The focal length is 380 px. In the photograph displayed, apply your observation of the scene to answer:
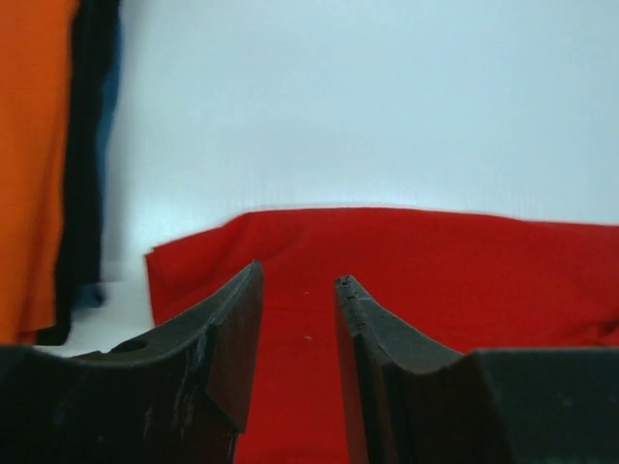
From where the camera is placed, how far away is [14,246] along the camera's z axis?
16.5 cm

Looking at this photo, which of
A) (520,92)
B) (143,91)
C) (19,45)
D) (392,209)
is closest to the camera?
(19,45)

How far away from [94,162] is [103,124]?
0.139ft

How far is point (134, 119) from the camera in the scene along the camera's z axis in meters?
0.24

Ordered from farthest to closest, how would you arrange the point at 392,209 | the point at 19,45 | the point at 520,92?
the point at 520,92 > the point at 392,209 > the point at 19,45

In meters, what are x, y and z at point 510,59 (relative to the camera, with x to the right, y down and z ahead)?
(0.164, -0.147, 0.310)

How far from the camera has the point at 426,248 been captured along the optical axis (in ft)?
0.93

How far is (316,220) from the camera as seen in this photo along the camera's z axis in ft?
0.86

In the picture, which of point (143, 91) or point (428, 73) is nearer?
point (143, 91)

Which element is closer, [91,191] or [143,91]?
[91,191]

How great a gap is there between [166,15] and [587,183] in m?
0.36

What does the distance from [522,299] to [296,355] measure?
0.619 feet

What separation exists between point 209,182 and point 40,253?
0.340 ft

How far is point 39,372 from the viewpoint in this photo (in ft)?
0.12

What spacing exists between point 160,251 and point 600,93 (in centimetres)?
39.0

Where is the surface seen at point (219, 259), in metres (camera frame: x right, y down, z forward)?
(-0.060, 0.015, 0.244)

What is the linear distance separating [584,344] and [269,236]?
281 millimetres

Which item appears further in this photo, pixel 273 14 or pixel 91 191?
pixel 273 14

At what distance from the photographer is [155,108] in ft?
0.79

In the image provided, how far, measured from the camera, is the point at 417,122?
0.942ft

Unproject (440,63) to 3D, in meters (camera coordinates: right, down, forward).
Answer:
(0.101, -0.136, 0.294)

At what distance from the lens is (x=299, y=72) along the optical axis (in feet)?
0.87

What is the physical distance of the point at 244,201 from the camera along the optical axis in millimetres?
253
